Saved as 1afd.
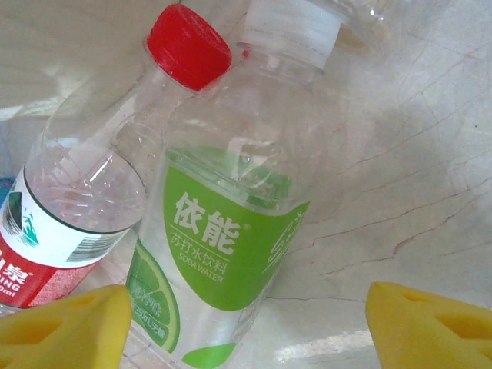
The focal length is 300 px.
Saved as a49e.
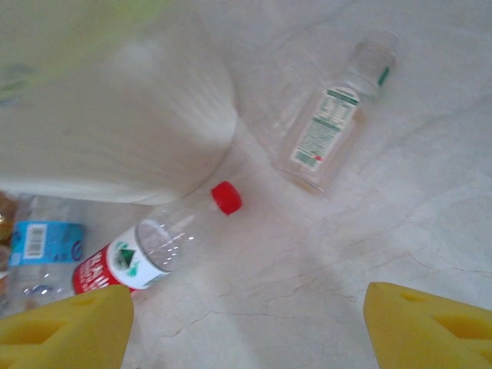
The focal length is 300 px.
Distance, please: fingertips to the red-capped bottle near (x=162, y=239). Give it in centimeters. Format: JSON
{"estimate_cm": 22.6}

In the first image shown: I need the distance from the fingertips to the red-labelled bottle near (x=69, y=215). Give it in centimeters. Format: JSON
{"estimate_cm": 9.3}

